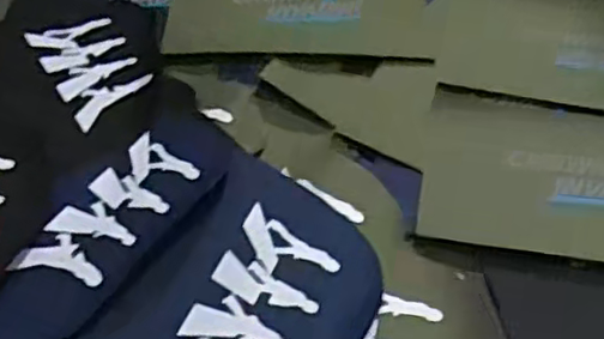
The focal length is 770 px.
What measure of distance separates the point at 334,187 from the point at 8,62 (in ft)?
1.387

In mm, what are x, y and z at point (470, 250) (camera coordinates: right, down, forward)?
(155, 75, 702)

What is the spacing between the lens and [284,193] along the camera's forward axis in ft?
2.421

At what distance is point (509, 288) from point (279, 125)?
285mm

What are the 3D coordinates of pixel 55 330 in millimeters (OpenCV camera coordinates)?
(-208, 135, 641)

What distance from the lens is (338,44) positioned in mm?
896

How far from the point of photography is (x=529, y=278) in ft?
2.240

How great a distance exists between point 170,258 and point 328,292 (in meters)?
0.146

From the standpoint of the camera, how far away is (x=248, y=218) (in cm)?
71.4

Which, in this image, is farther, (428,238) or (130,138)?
(130,138)

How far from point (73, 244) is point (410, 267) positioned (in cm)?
31.0

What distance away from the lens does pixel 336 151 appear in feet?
2.576

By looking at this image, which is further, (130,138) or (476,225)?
(130,138)

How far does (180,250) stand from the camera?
69.3cm

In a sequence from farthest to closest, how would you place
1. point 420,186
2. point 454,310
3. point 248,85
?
point 248,85
point 420,186
point 454,310

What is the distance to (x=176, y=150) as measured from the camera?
772 millimetres

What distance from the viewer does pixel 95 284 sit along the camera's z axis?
670 millimetres

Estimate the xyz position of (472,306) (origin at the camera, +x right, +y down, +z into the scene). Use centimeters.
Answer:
(14.7, 11.8, 65.8)

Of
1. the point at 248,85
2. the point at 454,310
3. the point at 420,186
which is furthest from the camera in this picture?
the point at 248,85

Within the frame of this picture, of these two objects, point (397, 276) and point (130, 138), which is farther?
point (130, 138)

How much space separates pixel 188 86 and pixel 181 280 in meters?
0.245

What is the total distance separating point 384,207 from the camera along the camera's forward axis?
73.6 centimetres

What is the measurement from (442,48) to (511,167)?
192 mm
